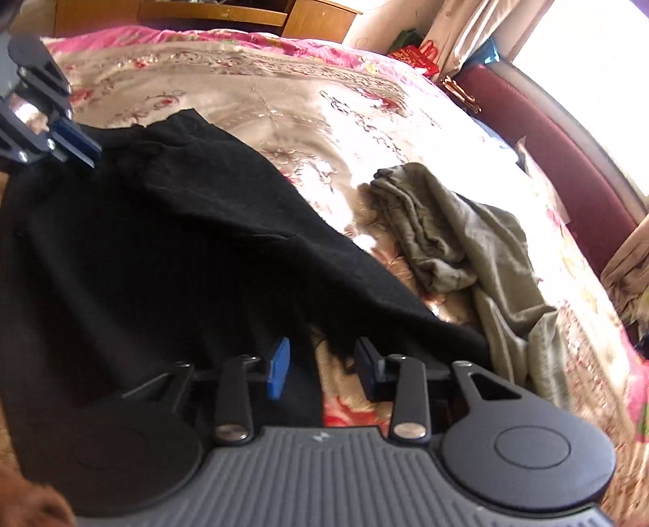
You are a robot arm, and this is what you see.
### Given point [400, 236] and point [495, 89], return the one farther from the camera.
Point [495, 89].

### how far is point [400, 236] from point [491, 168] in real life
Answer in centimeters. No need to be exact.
56 centimetres.

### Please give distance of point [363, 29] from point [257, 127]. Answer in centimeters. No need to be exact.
196 centimetres.

